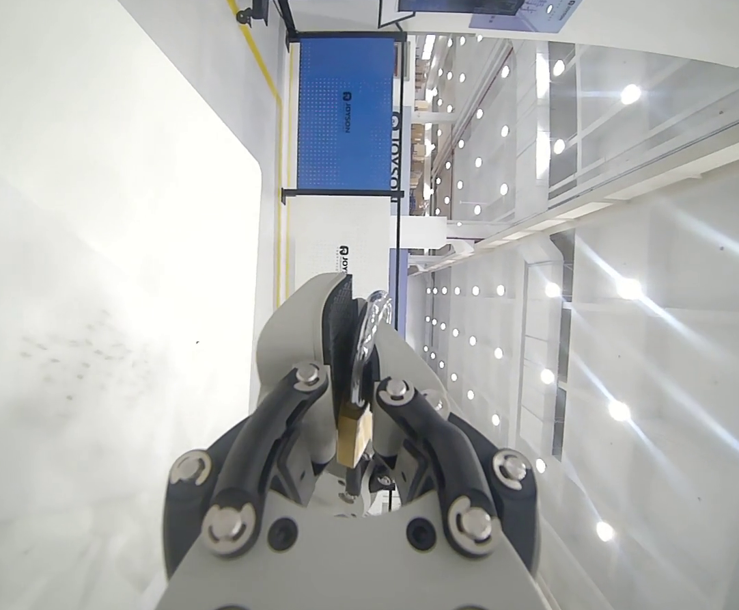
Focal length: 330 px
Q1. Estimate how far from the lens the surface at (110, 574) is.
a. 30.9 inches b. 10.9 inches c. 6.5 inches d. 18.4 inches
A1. b.

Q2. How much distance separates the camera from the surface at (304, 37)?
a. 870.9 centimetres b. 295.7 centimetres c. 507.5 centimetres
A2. b.

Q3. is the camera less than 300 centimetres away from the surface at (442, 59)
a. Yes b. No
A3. b.

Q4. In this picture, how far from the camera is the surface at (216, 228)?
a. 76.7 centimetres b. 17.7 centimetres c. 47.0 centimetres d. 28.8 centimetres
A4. c.

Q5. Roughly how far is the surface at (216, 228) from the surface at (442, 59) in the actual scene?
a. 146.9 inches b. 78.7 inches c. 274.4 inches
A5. c.

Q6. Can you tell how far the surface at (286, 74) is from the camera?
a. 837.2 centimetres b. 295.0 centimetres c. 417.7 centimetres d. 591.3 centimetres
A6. b.

